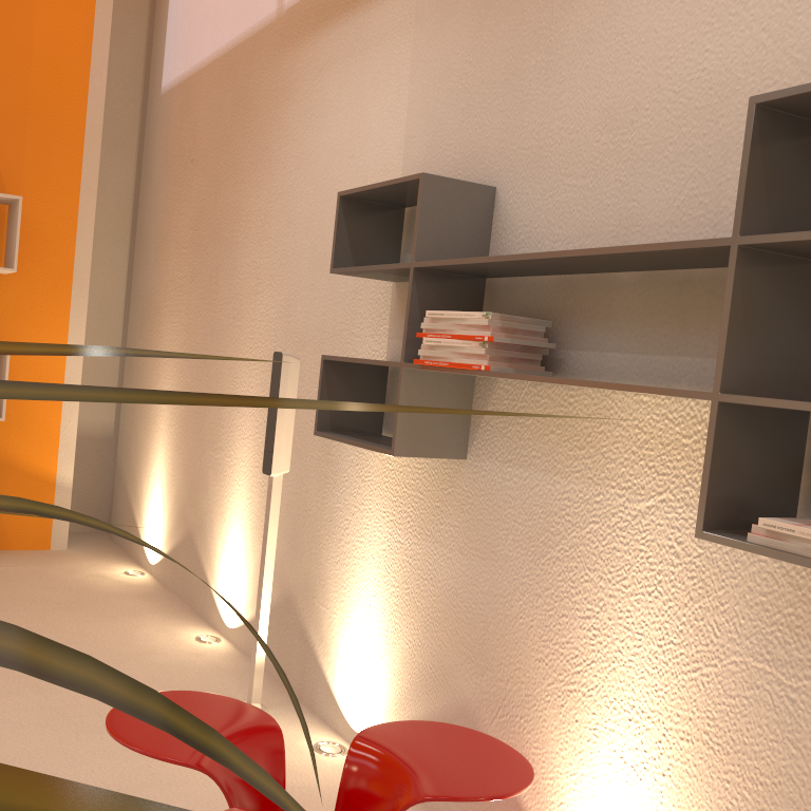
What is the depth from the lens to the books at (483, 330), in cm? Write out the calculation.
Opposite edges: (421, 327), (544, 333)
Real size across the view ≈ 32.1 cm
Size in the image = sqrt((544 - 421)^2 + (333 - 327)^2) = 123 px
Focal length ≈ 940 px
Distance from the camera = focal length * real size / size in the image = 940 * 32.1 / 123 = 245.3 cm
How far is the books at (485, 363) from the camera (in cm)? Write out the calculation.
Opposite edges: (414, 359), (543, 368)
Real size across the view ≈ 33.8 cm
Size in the image = sqrt((543 - 414)^2 + (368 - 359)^2) = 129 px
Distance from the camera = focal length * real size / size in the image = 940 * 33.8 / 129 = 246.3 cm
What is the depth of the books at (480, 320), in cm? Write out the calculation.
Opposite edges: (425, 315), (551, 323)
Real size across the view ≈ 32.8 cm
Size in the image = sqrt((551 - 425)^2 + (323 - 315)^2) = 126 px
Distance from the camera = focal length * real size / size in the image = 940 * 32.8 / 126 = 244.7 cm
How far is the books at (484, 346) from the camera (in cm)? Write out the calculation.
Opposite edges: (421, 343), (548, 352)
Real size across the view ≈ 33.3 cm
Size in the image = sqrt((548 - 421)^2 + (352 - 343)^2) = 127 px
Distance from the camera = focal length * real size / size in the image = 940 * 33.3 / 127 = 246.5 cm
